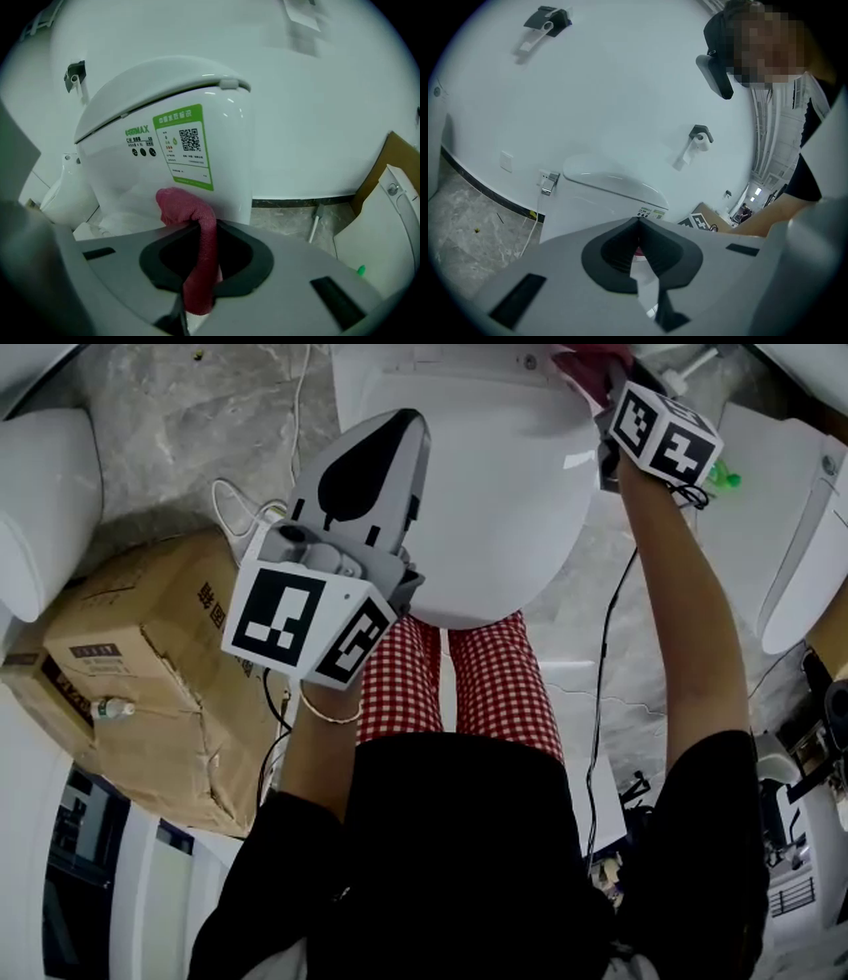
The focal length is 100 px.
Estimate how far from the lens the spot at 286,176 is. Answer: 413 millimetres
I'm trying to tell which is farther from the camera, the spot at 201,219 or the spot at 295,221. Answer: the spot at 295,221
Not the pixel distance, the real one: how far is the spot at 286,176 from the spot at 291,131? Answer: 214 millimetres
distance from camera to the spot at 282,148? Answer: 345 millimetres
The spot at 253,88 closer than the spot at 291,131? (Y/N) Answer: Y
Find the depth of the spot at 289,133. Answer: 308 millimetres
